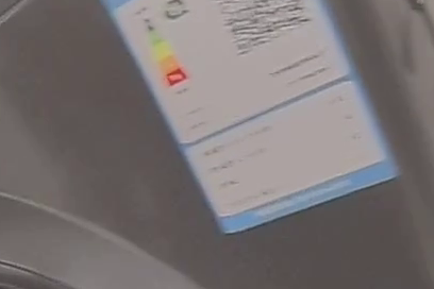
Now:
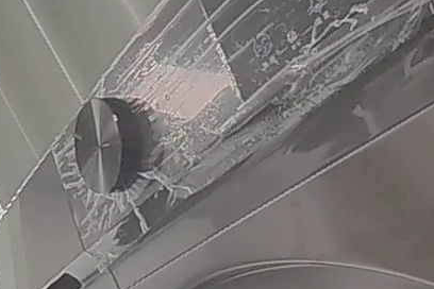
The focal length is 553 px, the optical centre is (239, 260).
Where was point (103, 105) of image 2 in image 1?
out of view
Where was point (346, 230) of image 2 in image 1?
out of view
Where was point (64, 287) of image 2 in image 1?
out of view
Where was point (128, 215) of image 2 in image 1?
out of view
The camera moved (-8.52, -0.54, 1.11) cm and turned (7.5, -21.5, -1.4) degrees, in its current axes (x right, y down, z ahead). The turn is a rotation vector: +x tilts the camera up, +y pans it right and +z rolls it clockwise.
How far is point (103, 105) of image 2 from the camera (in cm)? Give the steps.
In image 1: out of view, so can't triangulate
Depth ~ 31.0 cm
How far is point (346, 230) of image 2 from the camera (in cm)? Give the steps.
In image 1: out of view, so can't triangulate
Depth ~ 25.5 cm
